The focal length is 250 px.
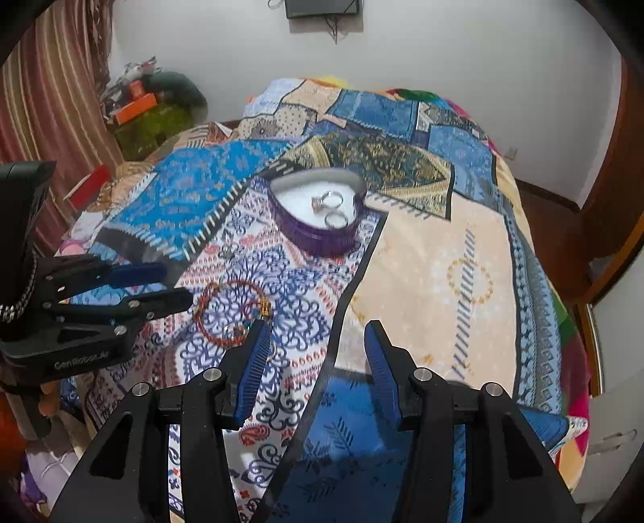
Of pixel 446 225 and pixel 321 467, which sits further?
pixel 446 225

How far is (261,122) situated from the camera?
0.598 metres

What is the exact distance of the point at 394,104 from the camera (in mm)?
633

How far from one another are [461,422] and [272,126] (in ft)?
2.294

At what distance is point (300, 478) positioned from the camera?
0.095 metres

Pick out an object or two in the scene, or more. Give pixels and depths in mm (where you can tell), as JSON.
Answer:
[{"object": "bracelet", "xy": [232, 312]}, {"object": "orange box", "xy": [137, 105], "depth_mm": 978}, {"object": "striped curtain", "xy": [44, 105]}, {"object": "rings", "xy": [336, 214]}]

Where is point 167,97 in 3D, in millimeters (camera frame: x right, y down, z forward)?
(-958, -1104, 1135)

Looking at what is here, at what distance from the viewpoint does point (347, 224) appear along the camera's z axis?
0.203 m

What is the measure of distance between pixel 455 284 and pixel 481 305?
34 millimetres

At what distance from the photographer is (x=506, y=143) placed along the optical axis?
1107mm

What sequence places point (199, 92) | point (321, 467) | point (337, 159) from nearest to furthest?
point (321, 467), point (337, 159), point (199, 92)

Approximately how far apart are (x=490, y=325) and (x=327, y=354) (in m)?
0.151

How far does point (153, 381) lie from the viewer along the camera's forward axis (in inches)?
5.13

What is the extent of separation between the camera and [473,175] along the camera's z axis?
0.329 metres

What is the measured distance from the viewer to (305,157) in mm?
303

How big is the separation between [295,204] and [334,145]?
5.69 inches

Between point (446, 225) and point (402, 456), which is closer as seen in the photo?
point (402, 456)

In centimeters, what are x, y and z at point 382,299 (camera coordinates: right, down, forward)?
(5.3, 2.5, 18.5)
